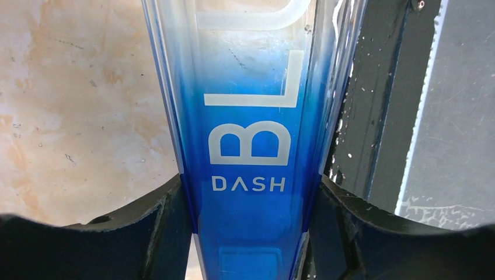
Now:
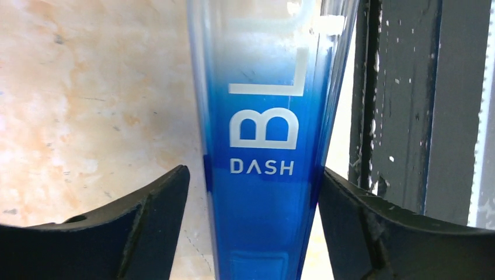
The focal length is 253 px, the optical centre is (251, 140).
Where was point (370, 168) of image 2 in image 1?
[333, 162]
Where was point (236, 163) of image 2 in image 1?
moved
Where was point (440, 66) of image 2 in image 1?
[394, 84]
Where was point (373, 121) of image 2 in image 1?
[341, 120]
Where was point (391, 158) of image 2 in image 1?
[350, 155]
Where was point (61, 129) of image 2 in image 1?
[17, 70]
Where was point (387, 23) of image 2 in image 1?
[363, 38]
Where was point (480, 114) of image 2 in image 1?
[414, 128]
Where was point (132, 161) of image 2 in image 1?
[106, 123]
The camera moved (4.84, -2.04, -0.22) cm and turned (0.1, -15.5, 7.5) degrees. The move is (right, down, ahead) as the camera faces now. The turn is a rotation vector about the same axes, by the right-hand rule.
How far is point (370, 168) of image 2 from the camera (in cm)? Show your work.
Same point in image 1: (333, 162)
Lens distortion: small
With the camera's turn undone = (333, 162) rotated by (-0.1, 15.5, -7.5) degrees = (421, 148)
Parallax in x = 421 - 370 = 51 px
Pixels from centre = 421 - 251 = 170 px
Depth = (focal length × move right - pixels from centre × move ahead) / parallax = (253 × 4.84 - 170 × (-0.22)) / 51 = (1224.52 - (-37.4)) / 51 = 1261.92 / 51 = 24.7 cm
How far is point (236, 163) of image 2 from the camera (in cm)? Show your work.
Same point in image 1: it moved, so can't triangulate
Depth by eye ≈ 11.8 cm
